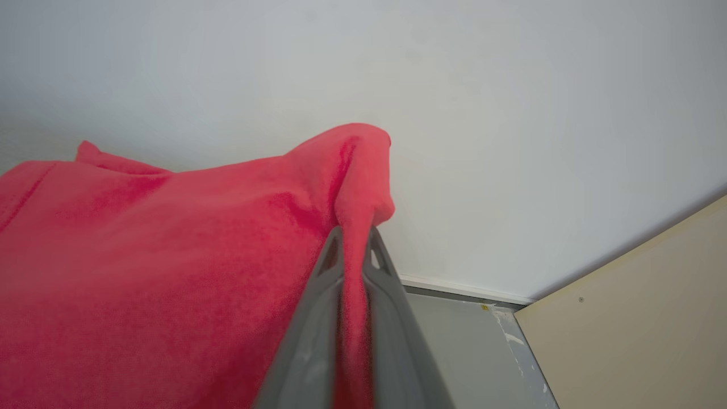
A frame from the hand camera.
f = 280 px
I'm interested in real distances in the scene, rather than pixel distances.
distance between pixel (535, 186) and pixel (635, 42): 208 mm.
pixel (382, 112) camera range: 333 mm.
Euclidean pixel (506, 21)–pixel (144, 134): 421 mm.
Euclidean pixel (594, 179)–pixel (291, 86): 481 mm.
